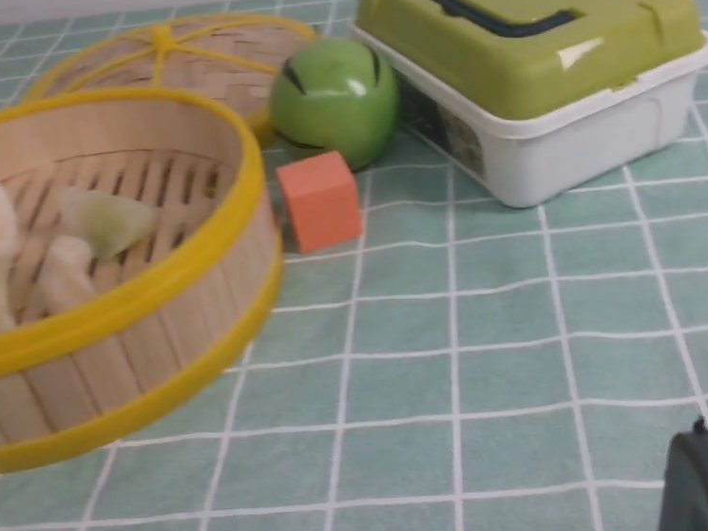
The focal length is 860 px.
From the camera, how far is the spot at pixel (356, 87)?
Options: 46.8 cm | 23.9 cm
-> 46.8 cm
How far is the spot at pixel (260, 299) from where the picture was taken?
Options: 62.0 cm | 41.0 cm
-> 41.0 cm
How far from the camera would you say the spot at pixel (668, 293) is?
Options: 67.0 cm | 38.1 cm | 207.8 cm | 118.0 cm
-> 38.1 cm
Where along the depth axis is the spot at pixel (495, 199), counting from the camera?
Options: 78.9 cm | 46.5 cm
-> 46.5 cm
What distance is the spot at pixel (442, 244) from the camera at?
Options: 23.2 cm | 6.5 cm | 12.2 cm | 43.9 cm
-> 43.9 cm
